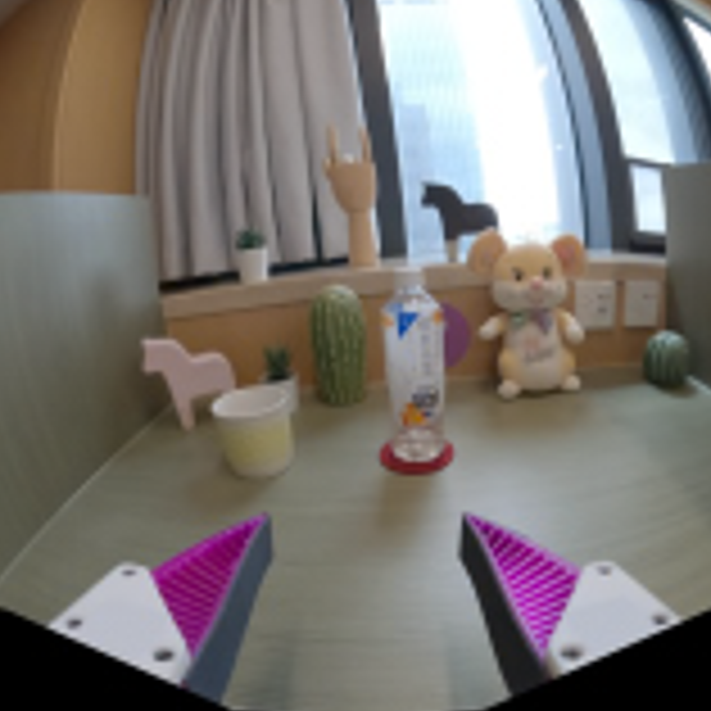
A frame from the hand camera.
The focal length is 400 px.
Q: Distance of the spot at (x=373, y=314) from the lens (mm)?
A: 666
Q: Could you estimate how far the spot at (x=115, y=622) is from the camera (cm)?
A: 6.5
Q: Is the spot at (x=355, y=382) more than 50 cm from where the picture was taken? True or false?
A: true
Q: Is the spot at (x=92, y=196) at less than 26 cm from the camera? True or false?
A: false
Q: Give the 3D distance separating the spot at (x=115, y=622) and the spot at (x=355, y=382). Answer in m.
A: 0.560
